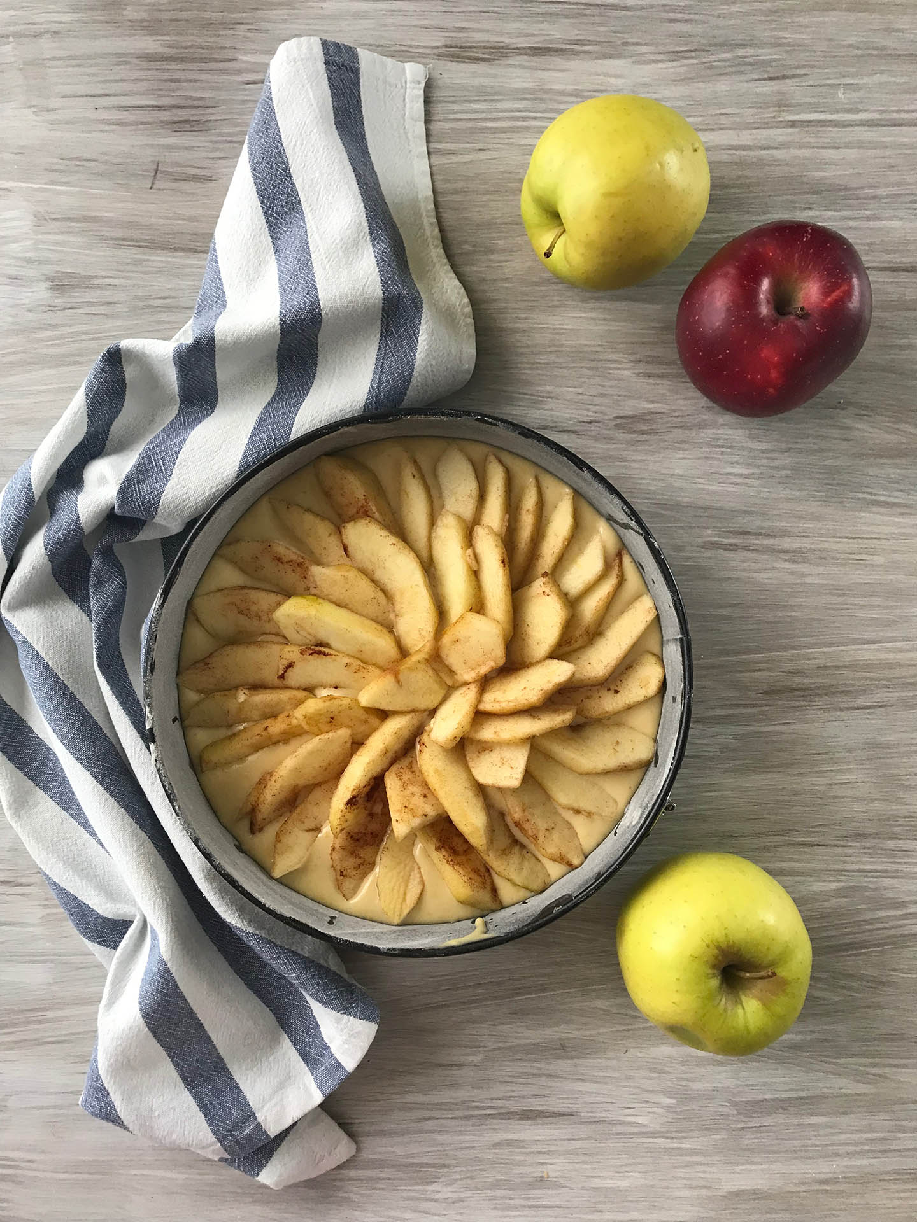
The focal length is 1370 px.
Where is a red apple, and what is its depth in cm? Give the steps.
Location: (773, 317)
Edge pixels: (697, 387), (851, 245)
Size in the image = sqrt((851 - 697)^2 + (387 - 245)^2) = 209 px
Real size: about 8.4 cm
Distance from the camera = focal length * real size / size in the image = 1370 * 8.4 / 209 = 55.1 cm
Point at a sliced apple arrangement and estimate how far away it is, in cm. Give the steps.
Location: (425, 680)
Edge pixels: (190, 617), (652, 738)
Size in the image = sqrt((652 - 190)^2 + (738 - 617)^2) = 478 px
Real size: about 19.1 cm
Distance from the camera = focal length * real size / size in the image = 1370 * 19.1 / 478 = 54.7 cm
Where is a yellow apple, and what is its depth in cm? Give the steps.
Location: (716, 953)
Edge pixels: (657, 868), (774, 1039)
Size in the image = sqrt((774 - 657)^2 + (1039 - 868)^2) = 207 px
Real size: about 8.3 cm
Distance from the camera = focal length * real size / size in the image = 1370 * 8.3 / 207 = 54.9 cm
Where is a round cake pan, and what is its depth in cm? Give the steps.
Location: (228, 844)
Edge pixels: (169, 797), (668, 573)
Size in the image = sqrt((668 - 169)^2 + (797 - 573)^2) = 547 px
Real size: about 21.7 cm
Distance from the camera = focal length * real size / size in the image = 1370 * 21.7 / 547 = 54.3 cm
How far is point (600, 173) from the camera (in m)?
0.533
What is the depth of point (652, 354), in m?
0.594
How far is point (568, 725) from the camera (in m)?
0.554
